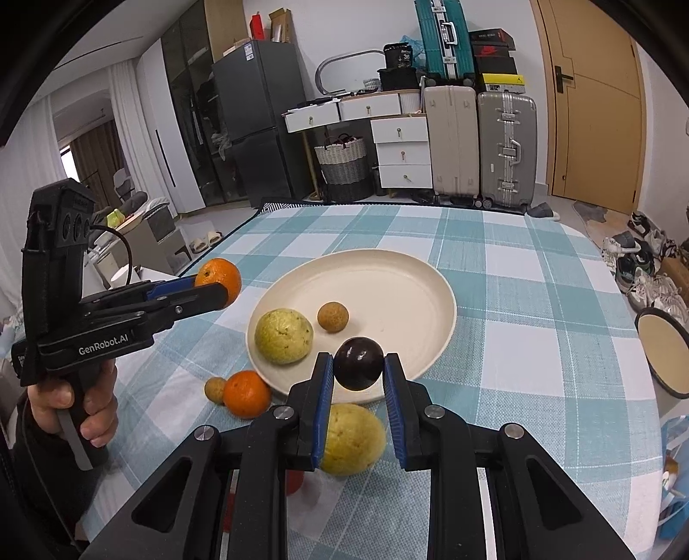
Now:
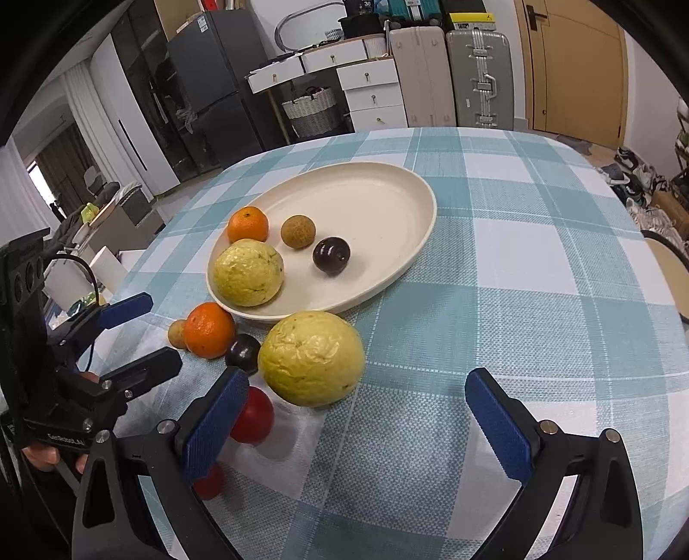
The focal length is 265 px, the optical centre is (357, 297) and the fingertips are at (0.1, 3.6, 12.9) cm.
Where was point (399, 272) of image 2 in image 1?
[419, 377]
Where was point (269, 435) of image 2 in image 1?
[299, 489]
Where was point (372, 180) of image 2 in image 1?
[401, 271]
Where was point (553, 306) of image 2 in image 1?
[540, 407]
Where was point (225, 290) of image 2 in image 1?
[264, 350]
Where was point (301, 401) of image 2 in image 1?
[333, 472]
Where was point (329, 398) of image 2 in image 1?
[355, 471]
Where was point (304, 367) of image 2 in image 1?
[343, 451]
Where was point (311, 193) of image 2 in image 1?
[344, 272]
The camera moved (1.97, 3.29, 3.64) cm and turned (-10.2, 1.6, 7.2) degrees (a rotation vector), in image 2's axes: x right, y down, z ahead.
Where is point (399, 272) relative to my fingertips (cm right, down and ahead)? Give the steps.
Match in image 1: (419, 377)
Lens distortion: too large to triangulate
Estimated depth ≈ 15.2 cm
Right of the camera = (x − centre x) × depth / focal length = (399 − 357) × 15.2 / 265 = 2.4 cm
Down from the camera = (y − centre y) × depth / focal length = (272 − 297) × 15.2 / 265 = -1.4 cm
Offset = (right, down, depth) − fingertips = (2.4, -1.4, 15.2) − (0.1, 3.6, 12.9) = (2.3, -5.0, 2.3) cm
Between the fingers? no
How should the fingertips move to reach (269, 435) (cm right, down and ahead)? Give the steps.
Match in image 1: (299, 489)
Lens distortion: too large to triangulate
Estimated depth ≈ 13.4 cm
Right of the camera ≈ -5.1 cm
Down from the camera ≈ 8.1 cm
Offset = (right, down, depth) − fingertips = (-5.1, 8.1, 13.4) − (0.1, 3.6, 12.9) = (-5.2, 4.5, 0.5) cm
Between the fingers? no
